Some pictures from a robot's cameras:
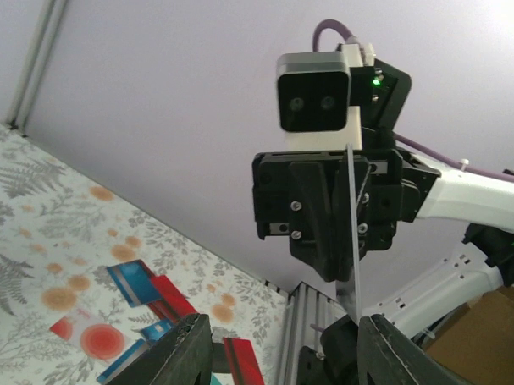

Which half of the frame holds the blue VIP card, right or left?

left

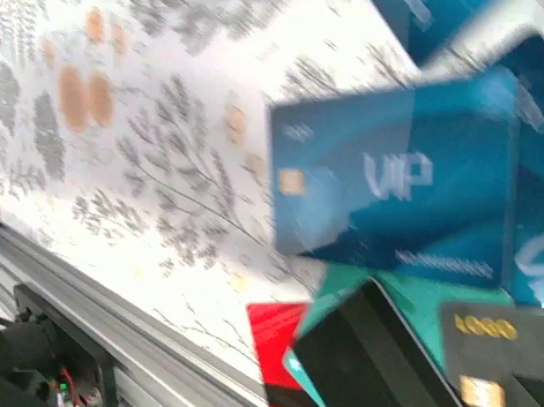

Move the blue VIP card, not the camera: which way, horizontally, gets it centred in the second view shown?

left

